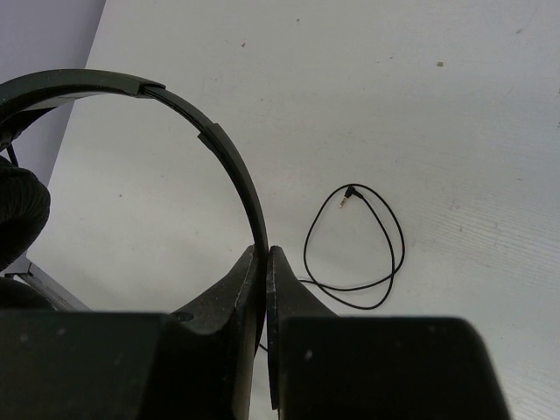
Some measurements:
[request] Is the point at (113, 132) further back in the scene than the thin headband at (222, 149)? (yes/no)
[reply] Yes.
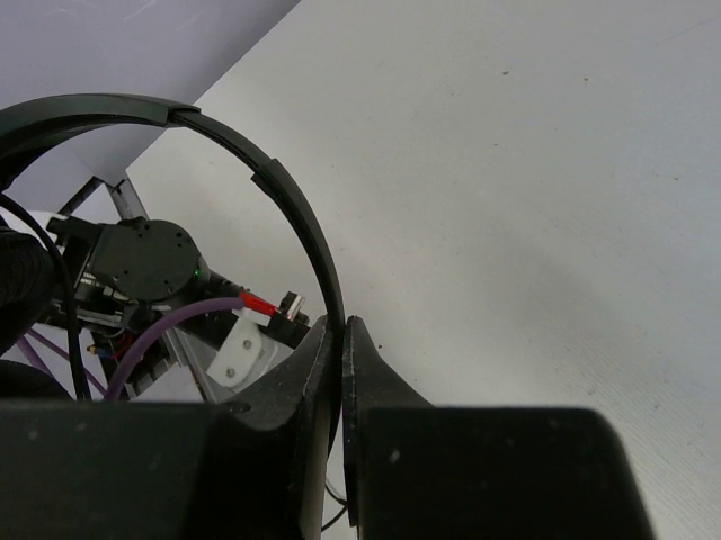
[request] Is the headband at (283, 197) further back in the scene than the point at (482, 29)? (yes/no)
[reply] No.
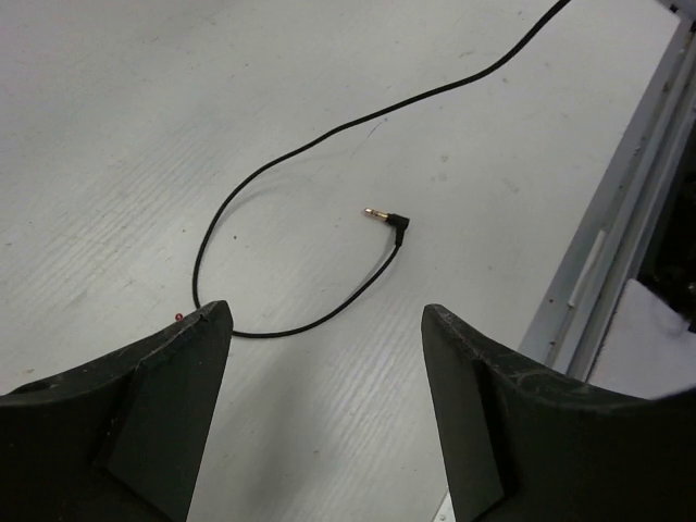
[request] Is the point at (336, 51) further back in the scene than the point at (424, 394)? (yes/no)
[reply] Yes.
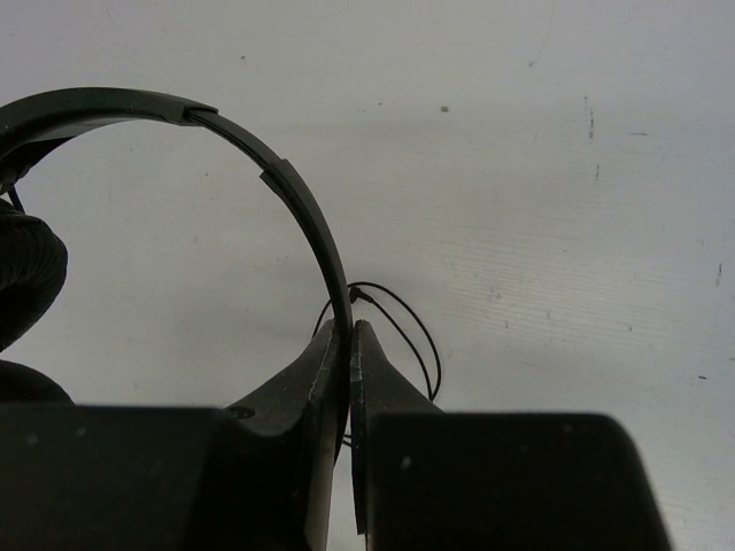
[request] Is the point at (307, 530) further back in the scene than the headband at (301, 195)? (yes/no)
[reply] No.
